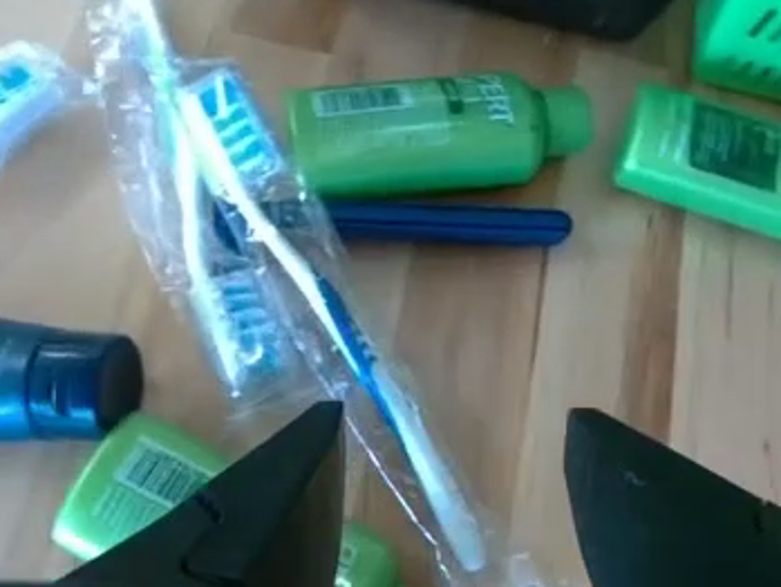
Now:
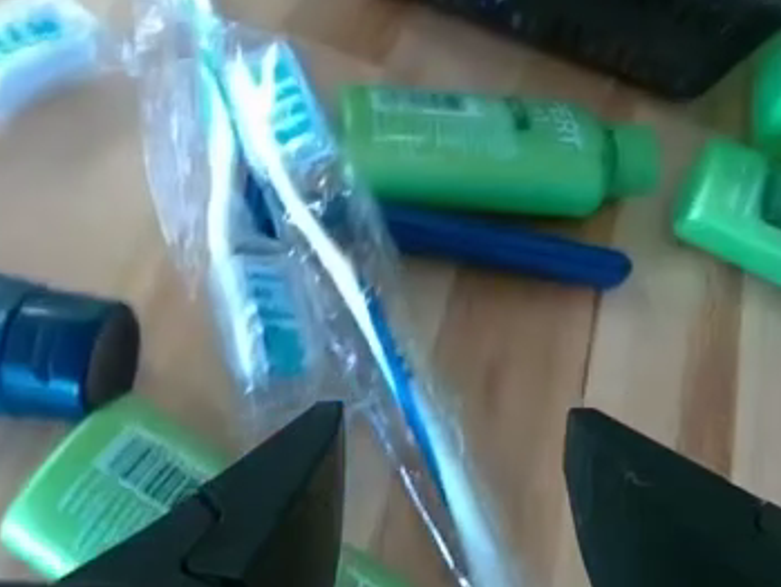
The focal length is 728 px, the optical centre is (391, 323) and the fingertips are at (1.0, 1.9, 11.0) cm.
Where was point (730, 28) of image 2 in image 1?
out of view
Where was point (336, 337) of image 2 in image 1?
[304, 335]
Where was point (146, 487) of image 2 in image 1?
[159, 491]
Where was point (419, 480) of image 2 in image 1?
[386, 451]
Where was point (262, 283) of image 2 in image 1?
[237, 297]
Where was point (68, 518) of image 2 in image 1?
[103, 522]
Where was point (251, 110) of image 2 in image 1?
[207, 139]
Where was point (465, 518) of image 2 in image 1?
[430, 481]
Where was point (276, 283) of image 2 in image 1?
[248, 295]
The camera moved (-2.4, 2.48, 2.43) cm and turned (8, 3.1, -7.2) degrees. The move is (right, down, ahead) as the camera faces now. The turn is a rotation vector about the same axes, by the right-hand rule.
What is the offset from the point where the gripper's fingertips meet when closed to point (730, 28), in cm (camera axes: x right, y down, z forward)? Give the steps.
Same point in image 1: out of view, so can't triangulate
Depth ≈ 22.5 cm
Right of the camera = (x - centre x) × depth / focal length = (730 - 391) × 22.5 / 728 = 10.5 cm
Down from the camera = (y - centre y) × depth / focal length = (28 - 323) × 22.5 / 728 = -9.1 cm
Offset = (right, down, depth) - fingertips = (10.5, -9.1, 22.5) - (1.0, 1.9, 11.0) = (9.5, -11.0, 11.5) cm
Between the fingers? no
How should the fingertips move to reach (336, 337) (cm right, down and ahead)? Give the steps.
Same point in image 1: (304, 335)
Lens distortion: small
Corrected for the turn = (304, 335) rotated by (-8, -3.1, 7.2) degrees = (255, 424)
Parallax in y = 424 - 337 = 87 px
Pixels from centre = 424 - 323 = 101 px
Depth = (focal length × move down - pixels from centre × move ahead) / parallax = (728 × 2.48 - 101 × 2.43) / 87 = (1805.44 - 245.43) / 87 = 1560.01 / 87 = 17.9 cm
Right of the camera = (x - centre x) × depth / focal length = (336 - 391) × 17.9 / 728 = -1.4 cm
Down from the camera = (y - centre y) × depth / focal length = (337 - 323) × 17.9 / 728 = 0.3 cm
Offset = (right, down, depth) - fingertips = (-1.4, 0.3, 17.9) - (1.0, 1.9, 11.0) = (-2.4, -1.6, 6.9) cm
Between the fingers? no
